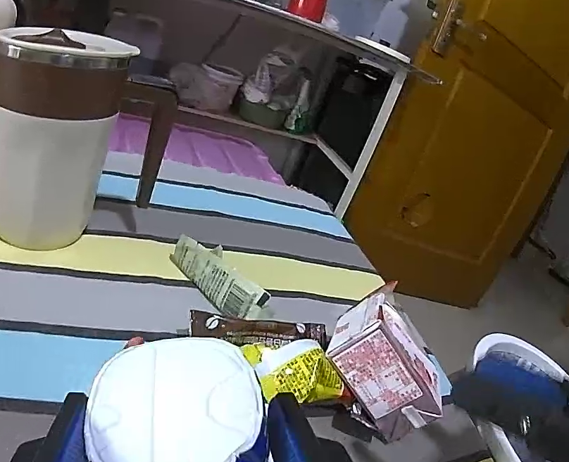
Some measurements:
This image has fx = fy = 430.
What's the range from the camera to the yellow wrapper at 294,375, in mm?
217 millimeters.
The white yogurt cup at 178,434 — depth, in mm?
90 millimeters.
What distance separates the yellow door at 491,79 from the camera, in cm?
119.4 centimeters.
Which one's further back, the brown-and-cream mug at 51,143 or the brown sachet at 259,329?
The brown sachet.
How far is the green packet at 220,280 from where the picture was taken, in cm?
27.4 centimeters.
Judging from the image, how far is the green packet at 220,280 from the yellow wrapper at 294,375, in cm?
8.6 centimeters.
